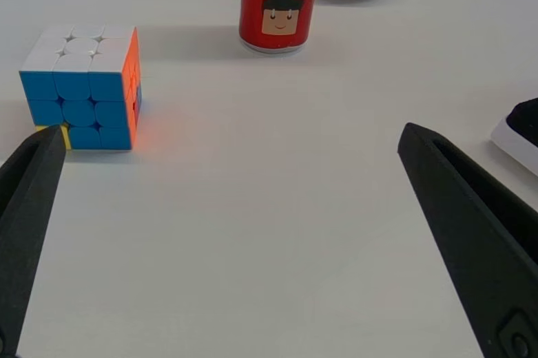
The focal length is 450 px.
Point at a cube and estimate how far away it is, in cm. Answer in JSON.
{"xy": [79, 71], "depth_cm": 23.5}
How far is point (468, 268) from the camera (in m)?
0.091
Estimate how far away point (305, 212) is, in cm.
23.5
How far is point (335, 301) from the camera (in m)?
0.197
